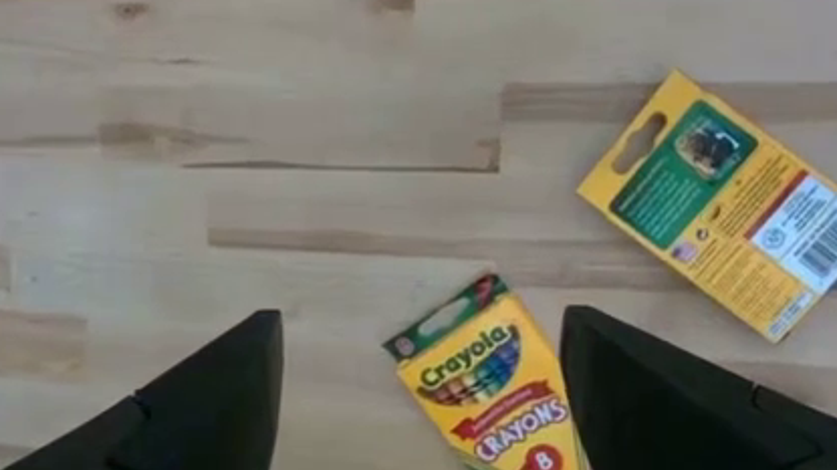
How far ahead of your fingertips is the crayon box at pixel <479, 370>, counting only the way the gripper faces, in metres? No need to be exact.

around 0.19 m

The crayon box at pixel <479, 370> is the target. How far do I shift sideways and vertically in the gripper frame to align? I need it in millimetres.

40 mm right, then 123 mm down

